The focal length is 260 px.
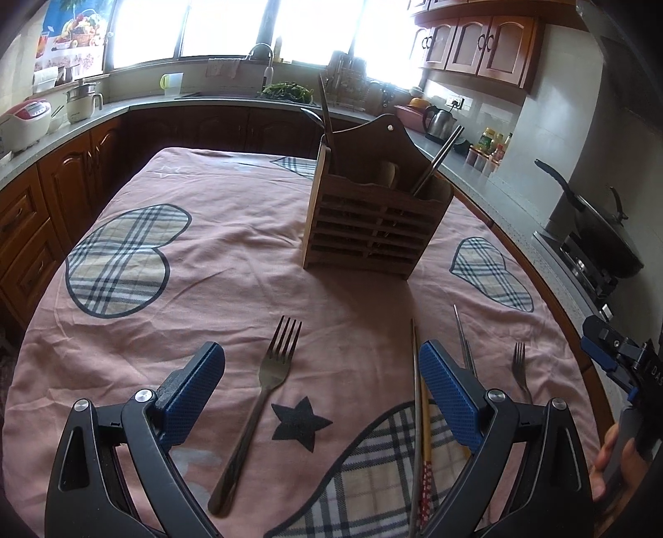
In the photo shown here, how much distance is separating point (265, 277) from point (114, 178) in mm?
1326

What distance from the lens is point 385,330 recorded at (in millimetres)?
251

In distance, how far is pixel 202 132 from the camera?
1083 millimetres

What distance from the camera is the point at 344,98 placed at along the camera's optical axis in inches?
54.03

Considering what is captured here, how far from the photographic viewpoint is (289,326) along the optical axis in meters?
0.231

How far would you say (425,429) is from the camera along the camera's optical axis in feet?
0.574

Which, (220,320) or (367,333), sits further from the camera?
(367,333)

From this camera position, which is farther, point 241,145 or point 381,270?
point 241,145

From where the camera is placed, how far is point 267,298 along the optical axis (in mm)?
249

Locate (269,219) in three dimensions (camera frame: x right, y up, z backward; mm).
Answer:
(-70, 72, -348)

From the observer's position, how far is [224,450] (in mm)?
137

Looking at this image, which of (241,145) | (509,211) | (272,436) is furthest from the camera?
(241,145)

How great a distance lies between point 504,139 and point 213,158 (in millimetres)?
1330

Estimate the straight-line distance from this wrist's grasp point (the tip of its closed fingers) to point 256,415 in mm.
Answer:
90

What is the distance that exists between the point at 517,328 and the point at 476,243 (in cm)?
20.9

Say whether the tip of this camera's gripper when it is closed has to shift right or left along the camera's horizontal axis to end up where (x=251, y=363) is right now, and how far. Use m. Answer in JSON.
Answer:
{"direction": "left", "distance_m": 0.055}

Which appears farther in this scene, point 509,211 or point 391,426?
point 509,211

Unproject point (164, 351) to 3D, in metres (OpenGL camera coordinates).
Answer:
(-0.127, -0.066, -0.176)

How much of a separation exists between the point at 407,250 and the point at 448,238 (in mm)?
209

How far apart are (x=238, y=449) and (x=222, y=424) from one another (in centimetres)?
2.2

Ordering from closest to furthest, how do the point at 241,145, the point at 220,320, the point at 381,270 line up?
the point at 220,320 < the point at 381,270 < the point at 241,145

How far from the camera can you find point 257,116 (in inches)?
42.88

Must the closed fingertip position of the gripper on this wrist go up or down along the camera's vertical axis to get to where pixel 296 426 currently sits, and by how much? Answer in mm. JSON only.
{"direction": "down", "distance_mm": 79}

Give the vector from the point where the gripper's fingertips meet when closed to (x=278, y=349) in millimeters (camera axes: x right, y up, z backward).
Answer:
(-35, -32, -79)

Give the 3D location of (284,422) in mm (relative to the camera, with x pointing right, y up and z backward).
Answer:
(-25, -111, -164)

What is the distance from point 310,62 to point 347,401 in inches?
79.36

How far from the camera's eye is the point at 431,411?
0.619 feet
